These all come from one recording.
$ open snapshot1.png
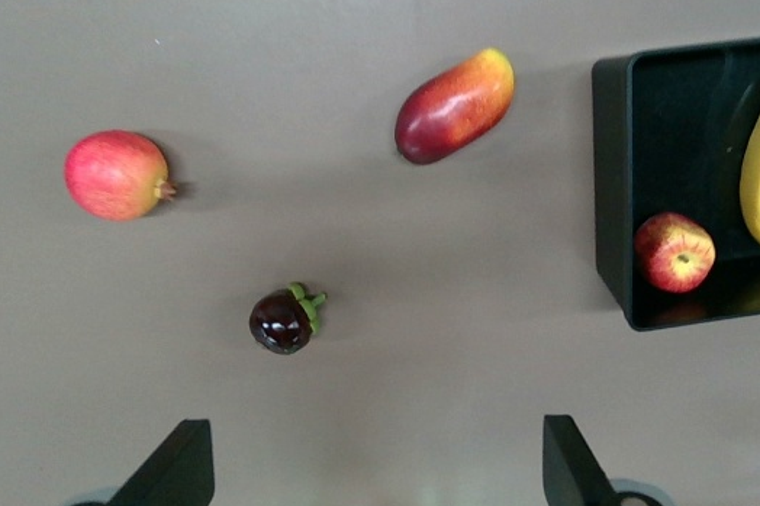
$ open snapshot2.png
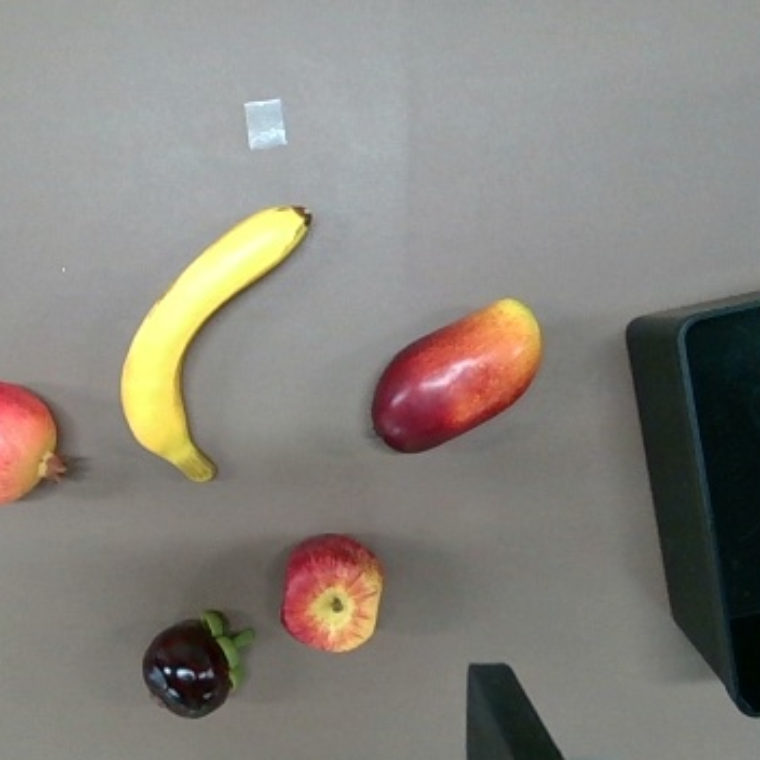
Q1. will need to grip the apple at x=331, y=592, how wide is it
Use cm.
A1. approximately 6.0 centimetres

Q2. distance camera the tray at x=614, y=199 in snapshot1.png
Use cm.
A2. approximately 49.7 centimetres

